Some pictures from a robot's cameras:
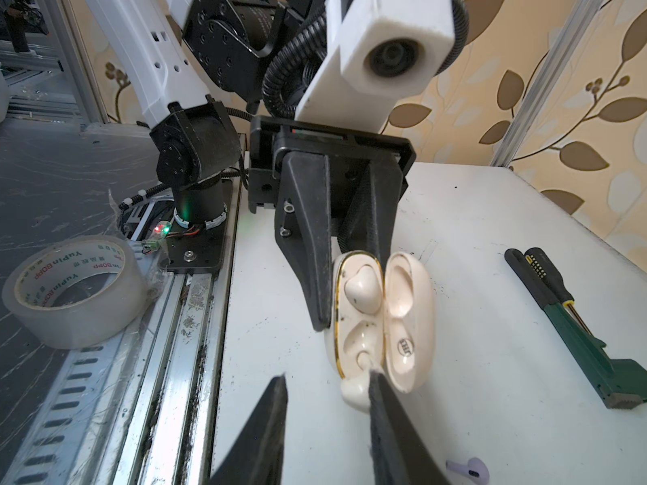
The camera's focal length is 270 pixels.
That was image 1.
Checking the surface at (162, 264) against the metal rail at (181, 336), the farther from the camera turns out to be the surface at (162, 264).
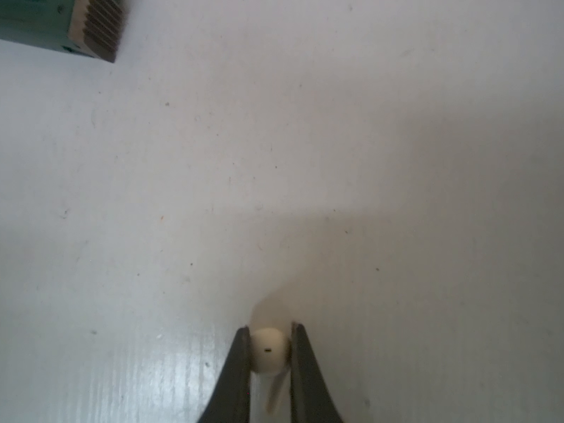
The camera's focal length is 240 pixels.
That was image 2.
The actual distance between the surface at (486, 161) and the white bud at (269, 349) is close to 116 mm.
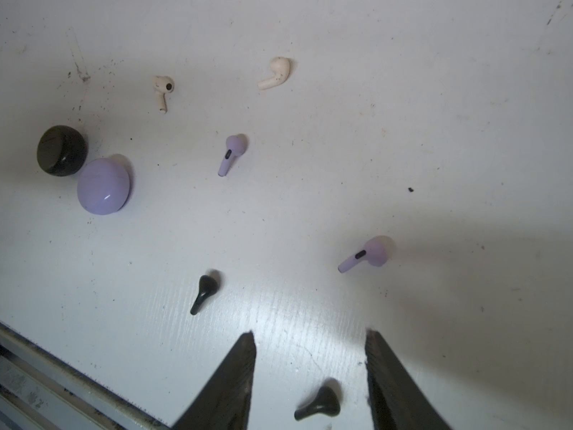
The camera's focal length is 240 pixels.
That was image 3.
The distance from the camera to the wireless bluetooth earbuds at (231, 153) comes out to 206 mm.
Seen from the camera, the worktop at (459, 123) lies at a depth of 148 mm.
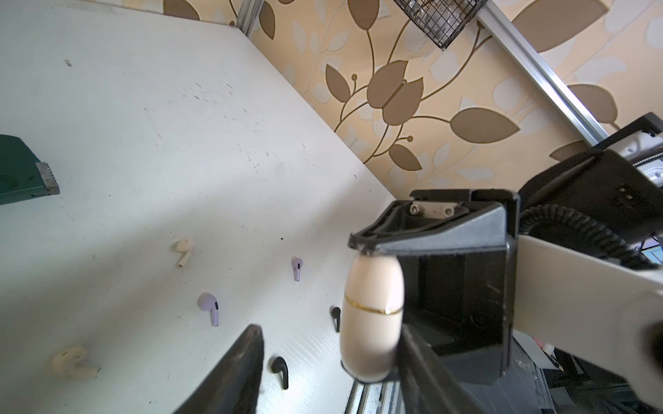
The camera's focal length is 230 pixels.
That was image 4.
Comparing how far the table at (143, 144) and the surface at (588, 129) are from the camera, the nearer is the table at (143, 144).
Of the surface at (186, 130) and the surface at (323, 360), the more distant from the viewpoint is the surface at (186, 130).
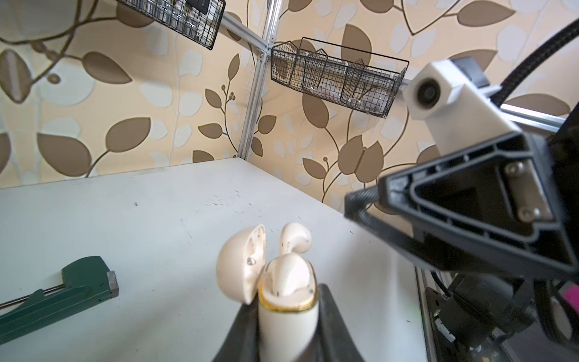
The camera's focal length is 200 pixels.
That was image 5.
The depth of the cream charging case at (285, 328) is 65 mm.
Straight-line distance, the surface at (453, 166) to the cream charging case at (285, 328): 125 mm.
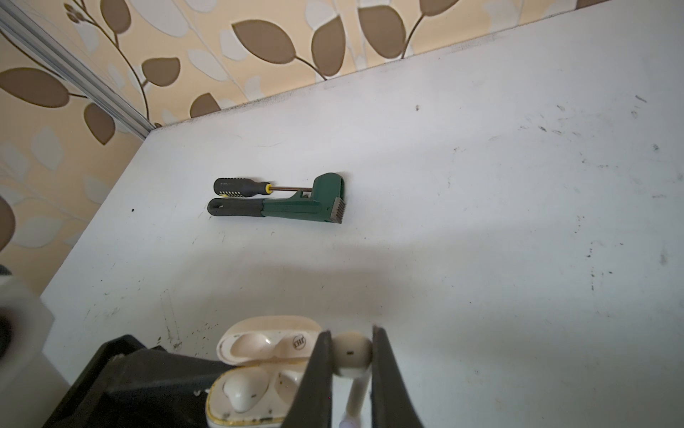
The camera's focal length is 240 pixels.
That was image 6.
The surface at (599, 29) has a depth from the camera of 337 mm.
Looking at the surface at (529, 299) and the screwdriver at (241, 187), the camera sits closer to the surface at (529, 299).
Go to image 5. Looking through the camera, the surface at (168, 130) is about 574 mm away.
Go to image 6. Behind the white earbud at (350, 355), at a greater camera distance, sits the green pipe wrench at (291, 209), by 225 mm.
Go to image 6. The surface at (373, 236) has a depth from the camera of 278 mm.
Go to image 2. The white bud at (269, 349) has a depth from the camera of 94 mm.
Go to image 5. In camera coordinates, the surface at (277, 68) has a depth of 740 mm.
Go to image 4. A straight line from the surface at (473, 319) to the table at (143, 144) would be 407 mm long.
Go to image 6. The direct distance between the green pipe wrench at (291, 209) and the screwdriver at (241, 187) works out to 100 mm.
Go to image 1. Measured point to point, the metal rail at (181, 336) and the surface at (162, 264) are 101 mm apart.
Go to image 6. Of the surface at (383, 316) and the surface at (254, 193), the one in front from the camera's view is the surface at (383, 316).
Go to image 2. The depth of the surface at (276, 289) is 104 mm.
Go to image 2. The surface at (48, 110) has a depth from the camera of 111 mm.
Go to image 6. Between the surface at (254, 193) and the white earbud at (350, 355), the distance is 310 mm.
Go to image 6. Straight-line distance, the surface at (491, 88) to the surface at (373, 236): 266 mm.
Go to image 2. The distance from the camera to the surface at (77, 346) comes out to 100 mm.
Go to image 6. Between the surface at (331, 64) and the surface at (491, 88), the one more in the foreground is the surface at (491, 88).
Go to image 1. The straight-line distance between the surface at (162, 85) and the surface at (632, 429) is 571 mm.
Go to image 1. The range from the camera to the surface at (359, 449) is 231 mm.
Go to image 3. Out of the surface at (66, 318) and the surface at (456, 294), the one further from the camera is the surface at (66, 318).
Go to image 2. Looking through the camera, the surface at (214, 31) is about 113 mm away.
